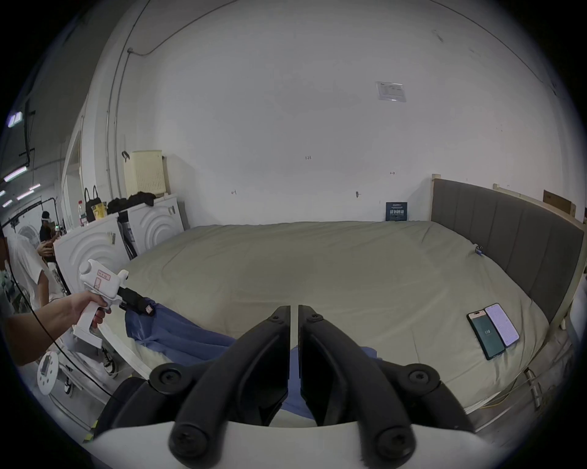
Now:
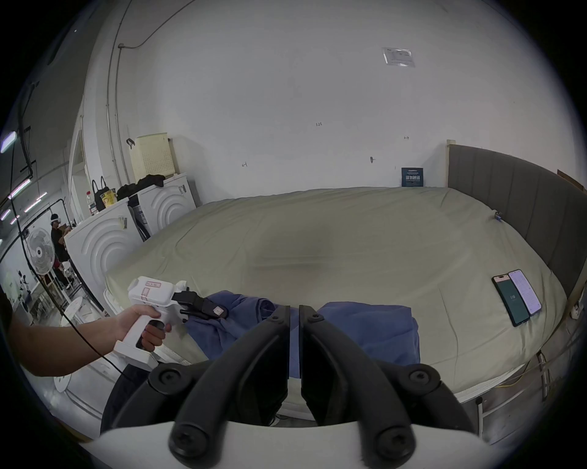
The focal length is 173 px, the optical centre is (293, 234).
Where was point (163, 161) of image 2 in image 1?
[155, 179]
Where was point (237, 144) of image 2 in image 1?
[228, 171]
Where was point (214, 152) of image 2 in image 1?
[205, 176]
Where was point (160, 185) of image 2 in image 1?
[151, 204]
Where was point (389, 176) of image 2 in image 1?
[374, 211]
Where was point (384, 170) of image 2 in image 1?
[368, 204]
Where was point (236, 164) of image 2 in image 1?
[225, 191]
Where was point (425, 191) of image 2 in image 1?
[408, 226]
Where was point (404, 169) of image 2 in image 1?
[388, 204]
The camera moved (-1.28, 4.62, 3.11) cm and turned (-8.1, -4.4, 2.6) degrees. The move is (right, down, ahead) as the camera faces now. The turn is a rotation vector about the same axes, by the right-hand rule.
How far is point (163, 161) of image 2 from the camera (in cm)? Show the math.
Match in image 1: (155, 179)
Lens distortion: too large to triangulate
Depth by eye ≈ 126.1 cm
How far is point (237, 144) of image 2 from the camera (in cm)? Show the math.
Match in image 1: (228, 171)
Lens distortion: too large to triangulate
Depth by eye ≈ 123.9 cm
